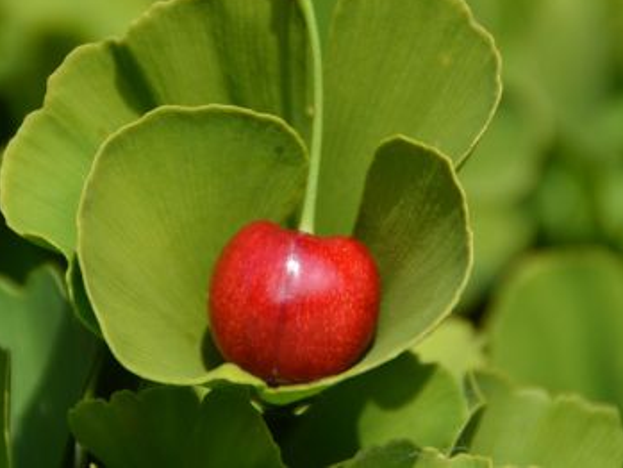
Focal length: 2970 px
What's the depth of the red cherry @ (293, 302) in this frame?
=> That's 38.4 centimeters.
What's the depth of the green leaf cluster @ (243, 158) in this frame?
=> That's 38.9 centimeters.
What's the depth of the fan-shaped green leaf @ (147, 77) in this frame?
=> That's 39.4 centimeters.
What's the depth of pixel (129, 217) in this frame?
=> That's 38.3 centimeters.
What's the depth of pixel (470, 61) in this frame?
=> That's 38.9 centimeters.
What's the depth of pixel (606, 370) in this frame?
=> That's 49.6 centimeters.
